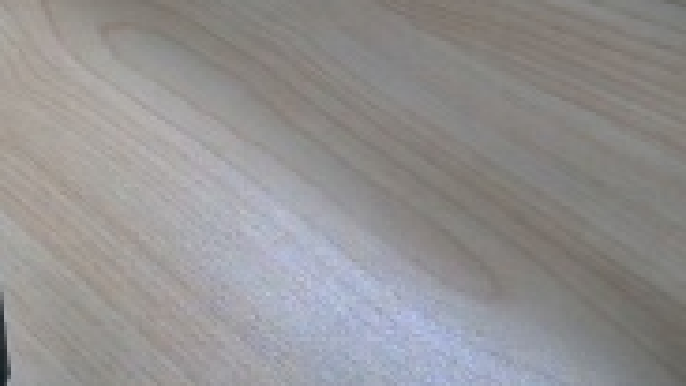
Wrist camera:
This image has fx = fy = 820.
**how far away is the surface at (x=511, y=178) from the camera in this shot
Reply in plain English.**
The surface at (x=511, y=178) sits 168 millimeters from the camera.

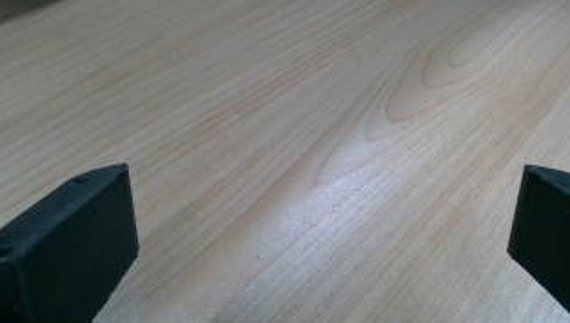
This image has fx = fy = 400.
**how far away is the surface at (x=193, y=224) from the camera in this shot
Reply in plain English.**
The surface at (x=193, y=224) sits 139 millimeters from the camera.

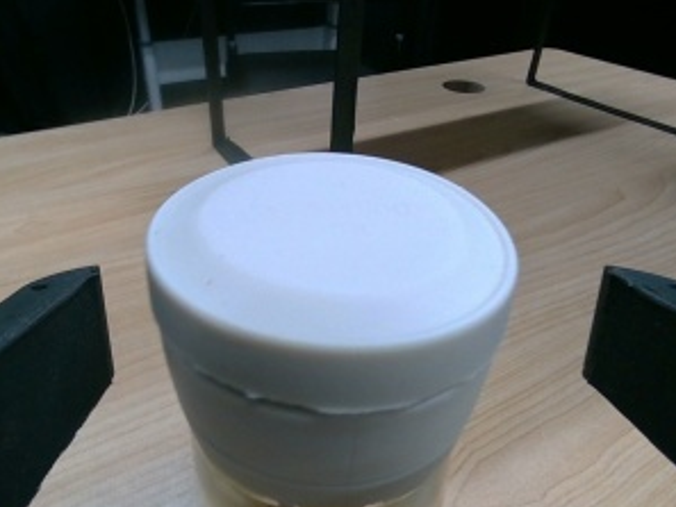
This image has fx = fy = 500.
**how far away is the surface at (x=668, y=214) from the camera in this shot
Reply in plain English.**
The surface at (x=668, y=214) sits 325 millimeters from the camera.

